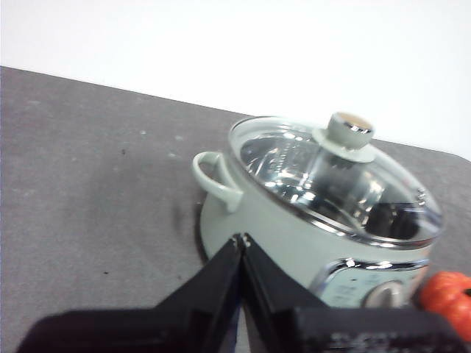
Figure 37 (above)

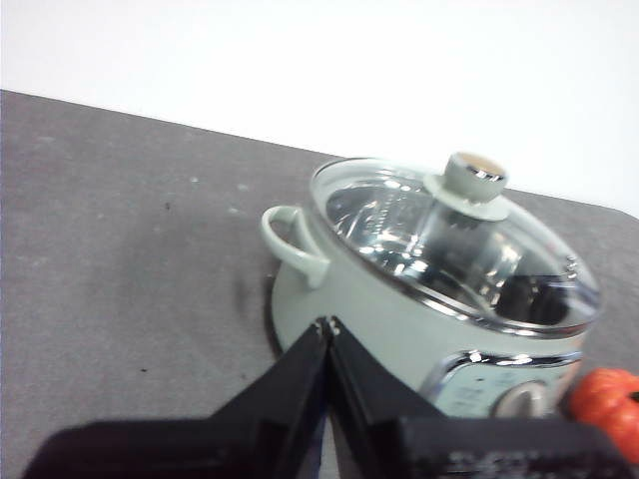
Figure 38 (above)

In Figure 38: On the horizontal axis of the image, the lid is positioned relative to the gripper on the right.
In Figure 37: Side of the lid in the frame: right.
